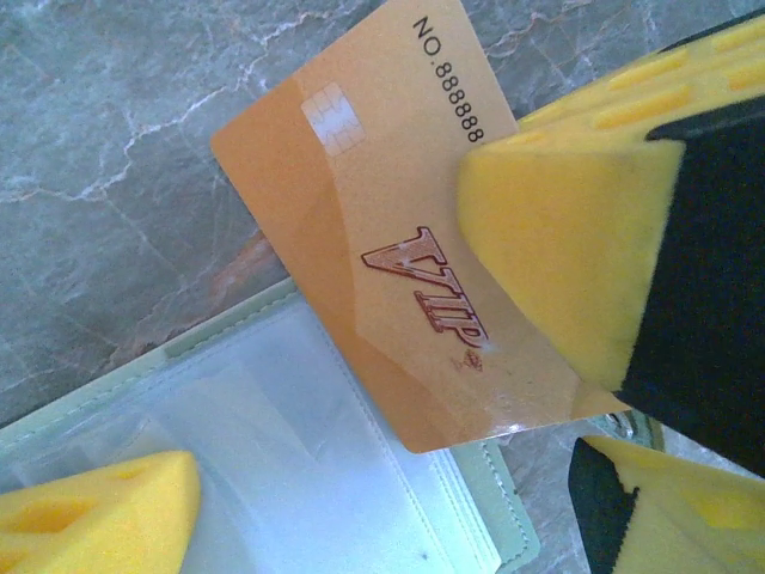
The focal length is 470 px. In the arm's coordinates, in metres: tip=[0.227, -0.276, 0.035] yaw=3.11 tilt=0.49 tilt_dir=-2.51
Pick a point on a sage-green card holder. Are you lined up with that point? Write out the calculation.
Sage-green card holder: at (239, 443)
Where the gripper would land: (348, 418)
Error right in the image: about -0.025 m
Error up in the image: about -0.002 m
Image right, in the arm's axes = (cos(yaw), sin(yaw)) = (cos(3.11), sin(3.11)) = (-1.000, 0.032)
Image up, in the arm's axes = (-sin(yaw), cos(yaw)) = (-0.032, -1.000)
Move = error right * image right + error up * image up = -0.025 * (-1.000, 0.032) + (-0.002) * (-0.032, -1.000) = (0.025, 0.001) m
Target = tip + move = (0.227, -0.276) + (0.025, 0.001) = (0.252, -0.275) m
Distance to move = sqrt(0.025^2 + 0.001^2) = 0.025 m
Lined up (within 0.02 m)? 0.025 >= 0.02, so no
